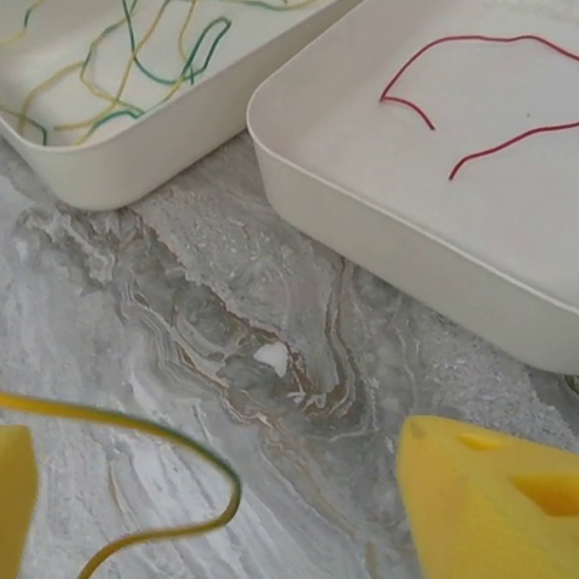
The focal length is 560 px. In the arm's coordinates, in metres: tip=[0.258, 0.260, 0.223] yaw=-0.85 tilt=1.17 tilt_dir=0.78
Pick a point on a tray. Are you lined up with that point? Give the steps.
Tray: pixel (539, 249)
Spot straight below the gripper: below the image
Gap right in the image: about 0.173 m
Gap up in the image: about 0.180 m
Image right, in the arm's axes = (cos(yaw), sin(yaw)) = (cos(-0.85), sin(-0.85)) = (0.660, -0.751)
Image up, in the arm's axes = (-sin(yaw), cos(yaw)) = (0.751, 0.660)
Move = gap right * image right + gap up * image up = 0.173 * (0.660, -0.751) + 0.180 * (0.751, 0.660) = (0.249, -0.011) m
Target = tip + move = (0.258, 0.260) + (0.249, -0.011) = (0.507, 0.249) m
Length of the move = sqrt(0.249^2 + (-0.011)^2) = 0.249 m
Lined up (within 0.02 m)? 0.249 >= 0.02, so no
